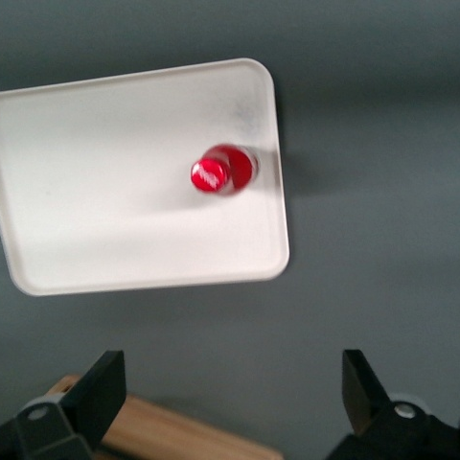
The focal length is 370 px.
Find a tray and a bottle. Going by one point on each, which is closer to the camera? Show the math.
Tray: pixel (95, 192), depth ≈ 47.6 cm
Bottle: pixel (220, 171), depth ≈ 27.6 cm
Comparison: 27.6 < 47.6
Closer: bottle
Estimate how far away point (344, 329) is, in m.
0.493
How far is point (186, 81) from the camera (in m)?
0.439
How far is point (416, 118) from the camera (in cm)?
43.2
